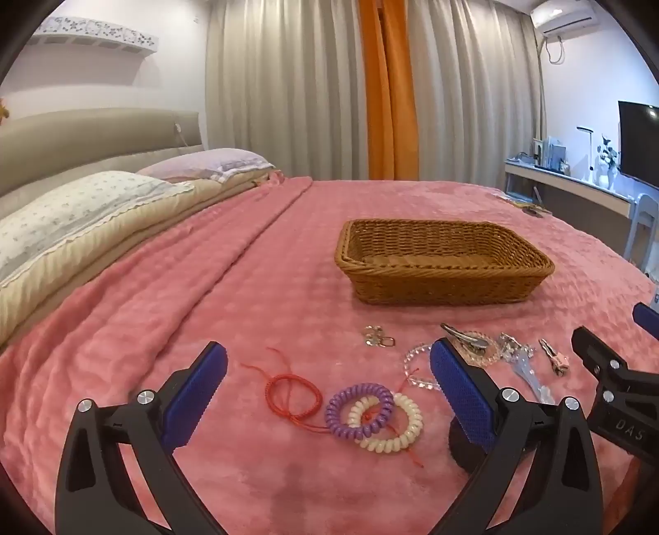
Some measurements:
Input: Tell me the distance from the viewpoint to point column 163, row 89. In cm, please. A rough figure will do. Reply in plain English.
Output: From the viewpoint of this photo, point column 163, row 89 is 111 cm away.
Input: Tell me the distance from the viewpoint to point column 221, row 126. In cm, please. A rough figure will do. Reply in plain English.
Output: From the viewpoint of this photo, point column 221, row 126 is 182 cm away.
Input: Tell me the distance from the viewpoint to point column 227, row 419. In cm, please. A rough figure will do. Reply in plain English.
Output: From the viewpoint of this photo, point column 227, row 419 is 16 cm away.
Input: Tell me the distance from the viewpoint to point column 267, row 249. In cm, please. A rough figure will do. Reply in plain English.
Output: From the viewpoint of this photo, point column 267, row 249 is 47 cm away.
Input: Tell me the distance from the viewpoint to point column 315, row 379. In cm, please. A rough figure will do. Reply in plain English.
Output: From the viewpoint of this photo, point column 315, row 379 is 20 cm away.
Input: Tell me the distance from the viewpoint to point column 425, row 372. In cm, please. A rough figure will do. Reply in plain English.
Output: From the viewpoint of this photo, point column 425, row 372 is 20 cm away.
